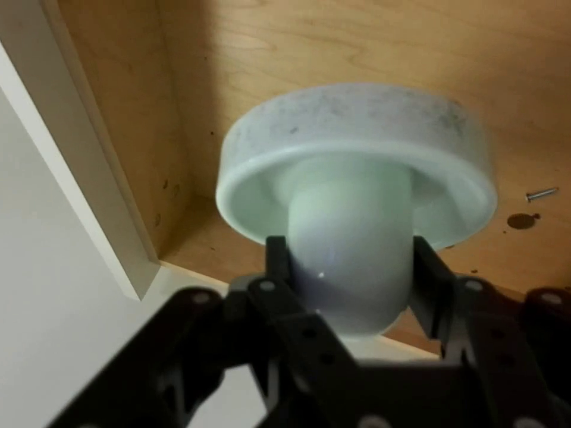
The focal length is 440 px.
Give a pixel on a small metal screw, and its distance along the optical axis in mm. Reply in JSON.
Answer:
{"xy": [543, 193], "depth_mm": 324}

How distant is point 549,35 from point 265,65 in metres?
0.17

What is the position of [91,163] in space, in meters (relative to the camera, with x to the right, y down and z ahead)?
(-0.136, -0.036, 0.300)

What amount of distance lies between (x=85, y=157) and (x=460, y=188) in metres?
0.24

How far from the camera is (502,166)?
1.045ft

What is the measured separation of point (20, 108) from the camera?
0.25m

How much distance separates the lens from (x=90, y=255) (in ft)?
1.68

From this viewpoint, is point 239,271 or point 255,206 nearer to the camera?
point 255,206

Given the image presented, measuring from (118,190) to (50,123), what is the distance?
0.317 feet

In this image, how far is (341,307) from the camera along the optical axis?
14.2 centimetres

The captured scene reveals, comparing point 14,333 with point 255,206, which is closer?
point 255,206

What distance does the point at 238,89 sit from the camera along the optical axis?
13.42 inches

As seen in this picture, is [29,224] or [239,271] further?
[29,224]

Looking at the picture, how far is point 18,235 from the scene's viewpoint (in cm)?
52.1

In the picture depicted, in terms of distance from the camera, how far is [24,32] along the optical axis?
8.56 inches

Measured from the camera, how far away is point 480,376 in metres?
0.09

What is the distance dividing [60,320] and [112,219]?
203 mm

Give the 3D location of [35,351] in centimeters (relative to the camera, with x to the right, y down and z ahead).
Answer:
(-27.0, 14.9, 46.0)
